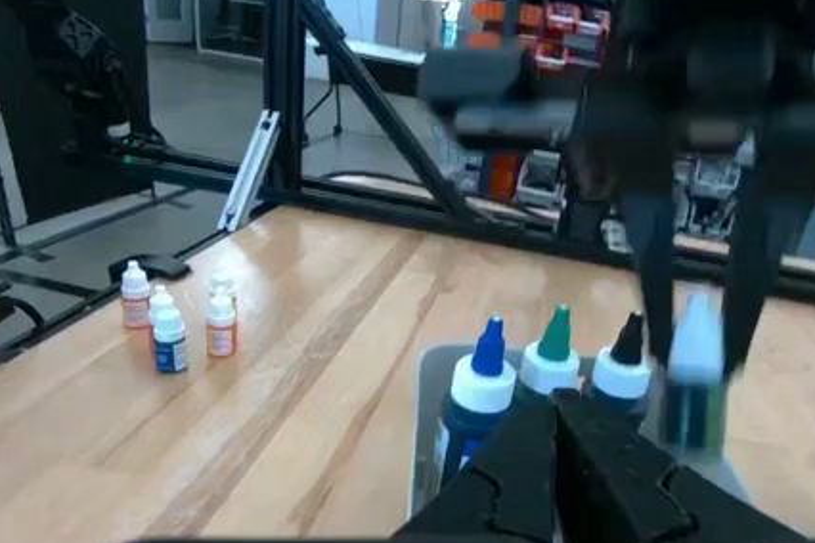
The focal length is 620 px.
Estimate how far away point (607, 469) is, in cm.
7.4
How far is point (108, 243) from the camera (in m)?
2.53
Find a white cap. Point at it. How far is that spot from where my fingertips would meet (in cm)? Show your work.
Where the fingertips would meet: at (551, 410), depth ~ 10.9 cm
White cap: at (481, 394), depth ~ 27.0 cm
Forward = object depth - fingertip depth = 27.0 - 10.9 = 16.1 cm
Right of the fingertips ~ -1.5 cm
Down from the fingertips ~ 2.1 cm
Distance = sqrt(forward**2 + right**2 + down**2) = sqrt(16.1**2 + (-1.5)**2 + 2.1**2) = 16.3 cm
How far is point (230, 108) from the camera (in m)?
3.75
